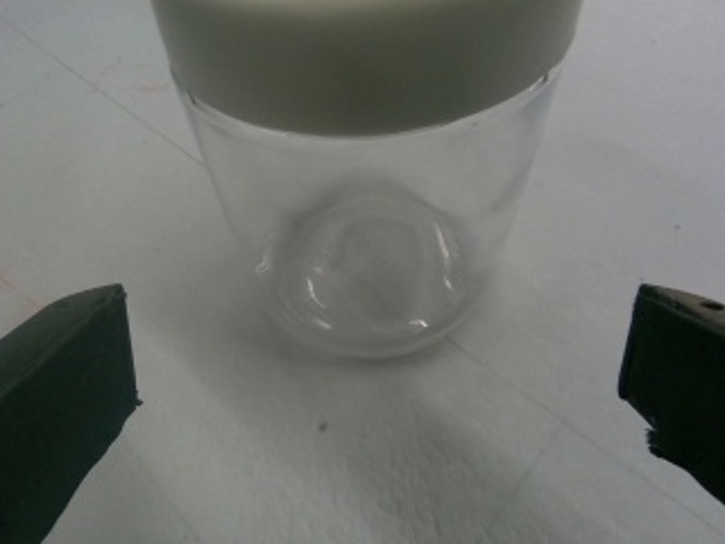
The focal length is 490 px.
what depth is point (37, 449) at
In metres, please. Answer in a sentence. Point (37, 449) sits 0.06 m from the camera.
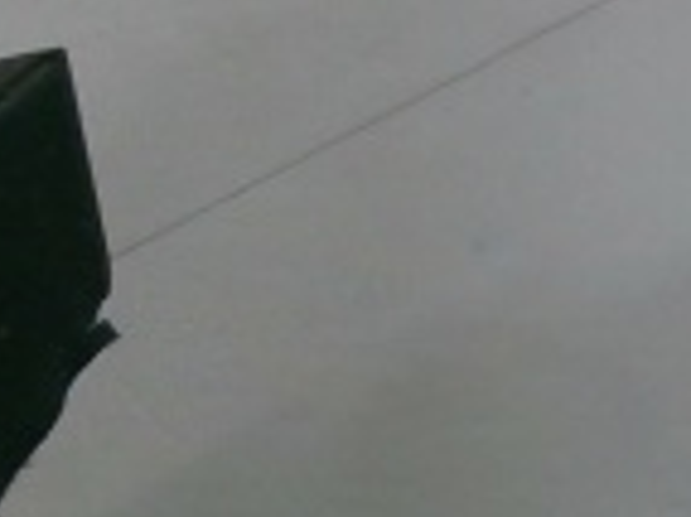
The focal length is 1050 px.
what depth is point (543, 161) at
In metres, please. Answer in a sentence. Point (543, 161) sits 0.15 m from the camera.
